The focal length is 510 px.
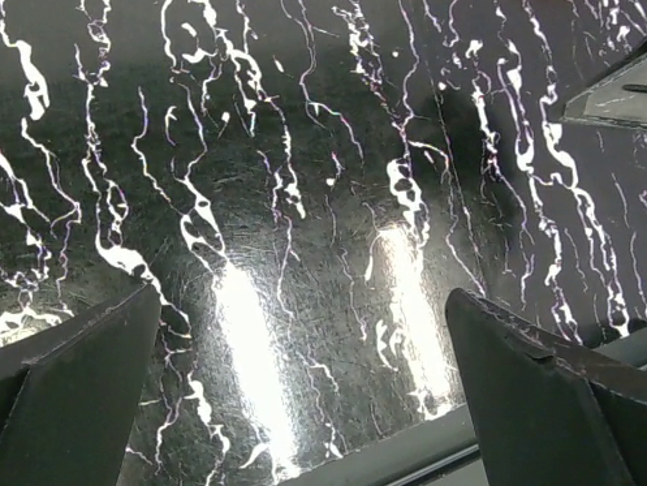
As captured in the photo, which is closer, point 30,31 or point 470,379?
point 470,379

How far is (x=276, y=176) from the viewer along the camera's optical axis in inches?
14.57

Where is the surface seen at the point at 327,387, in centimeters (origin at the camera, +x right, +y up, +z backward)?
(0.3, -10.4, -36.8)

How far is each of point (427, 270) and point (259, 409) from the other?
167mm

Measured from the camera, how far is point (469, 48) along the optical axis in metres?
0.45

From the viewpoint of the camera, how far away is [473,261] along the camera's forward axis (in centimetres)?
42.3

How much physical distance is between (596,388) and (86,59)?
35.3cm

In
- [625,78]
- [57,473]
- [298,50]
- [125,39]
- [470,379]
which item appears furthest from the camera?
[298,50]

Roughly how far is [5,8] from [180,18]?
110 millimetres

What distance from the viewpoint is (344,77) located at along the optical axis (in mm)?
398

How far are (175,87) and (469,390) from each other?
29.7 centimetres

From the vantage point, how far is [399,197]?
1.328 feet

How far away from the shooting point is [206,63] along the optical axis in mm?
360

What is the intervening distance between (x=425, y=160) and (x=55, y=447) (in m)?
0.37

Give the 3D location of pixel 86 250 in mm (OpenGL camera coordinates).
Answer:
(-152, -5, -319)

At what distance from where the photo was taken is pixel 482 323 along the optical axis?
12.6cm

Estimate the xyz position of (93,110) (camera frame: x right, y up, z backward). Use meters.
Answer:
(-0.153, 0.088, -0.329)

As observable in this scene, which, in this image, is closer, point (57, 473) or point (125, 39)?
point (57, 473)

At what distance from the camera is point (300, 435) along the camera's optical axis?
0.36 meters

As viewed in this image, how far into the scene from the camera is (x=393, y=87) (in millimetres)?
414

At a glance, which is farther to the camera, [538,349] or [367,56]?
[367,56]

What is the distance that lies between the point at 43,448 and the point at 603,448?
0.09m

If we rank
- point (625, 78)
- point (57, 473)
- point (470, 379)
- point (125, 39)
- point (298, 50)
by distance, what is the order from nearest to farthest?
1. point (57, 473)
2. point (470, 379)
3. point (625, 78)
4. point (125, 39)
5. point (298, 50)
